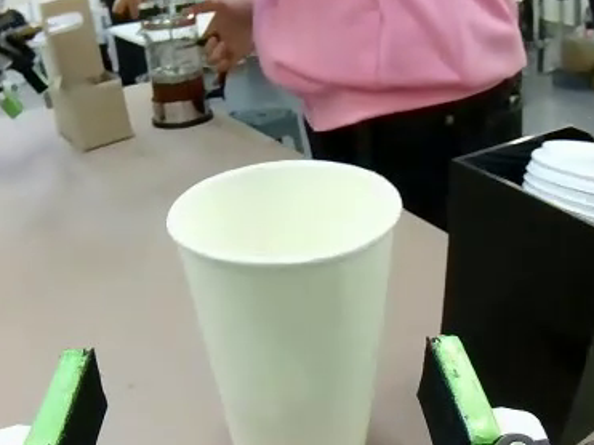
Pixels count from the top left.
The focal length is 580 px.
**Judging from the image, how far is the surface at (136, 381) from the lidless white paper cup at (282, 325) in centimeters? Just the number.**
21.3

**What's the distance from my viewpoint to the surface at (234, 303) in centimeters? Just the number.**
19.9

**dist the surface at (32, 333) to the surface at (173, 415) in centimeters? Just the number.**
15.7

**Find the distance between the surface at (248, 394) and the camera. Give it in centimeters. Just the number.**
22.3

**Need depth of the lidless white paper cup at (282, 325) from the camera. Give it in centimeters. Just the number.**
19.9

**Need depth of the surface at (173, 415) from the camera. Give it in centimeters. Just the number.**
34.2

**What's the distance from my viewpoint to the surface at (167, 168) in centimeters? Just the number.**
71.9

